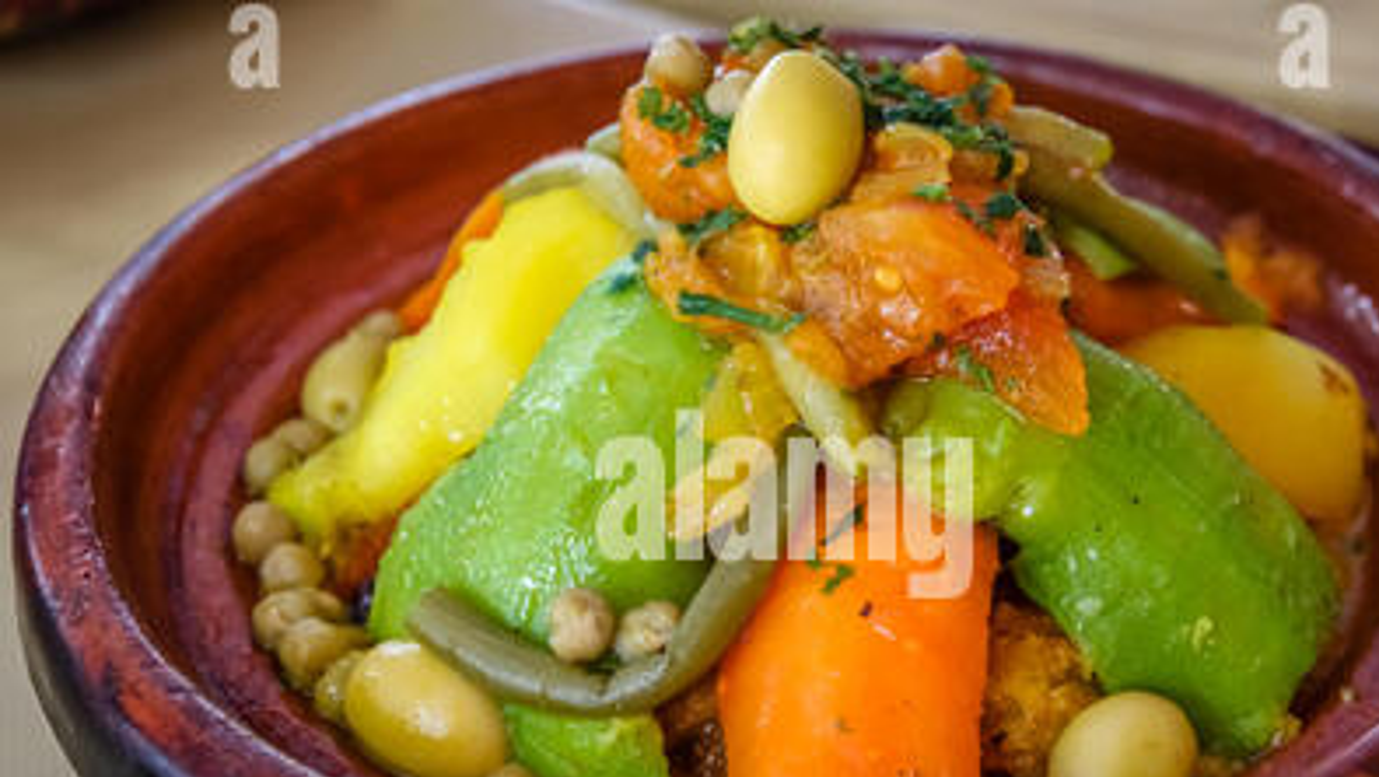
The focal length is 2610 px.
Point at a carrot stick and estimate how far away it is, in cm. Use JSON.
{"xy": [862, 708], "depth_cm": 39.0}
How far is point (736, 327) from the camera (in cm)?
40.2
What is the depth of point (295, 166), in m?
0.489
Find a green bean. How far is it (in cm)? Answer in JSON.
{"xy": [628, 680], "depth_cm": 39.7}
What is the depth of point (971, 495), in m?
0.394
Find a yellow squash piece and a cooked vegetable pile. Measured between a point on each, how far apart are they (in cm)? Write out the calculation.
Yellow squash piece: at (456, 365), depth ~ 44.1 cm
Cooked vegetable pile: at (866, 575), depth ~ 39.6 cm
Gap in the image plane ~ 7.6 cm
Depth gap = 44.1 - 39.6 = 4.5 cm
Total distance = sqrt(gap in the image plane**2 + depth gap**2) = sqrt(7.6**2 + 4.5**2) = 8.8 cm
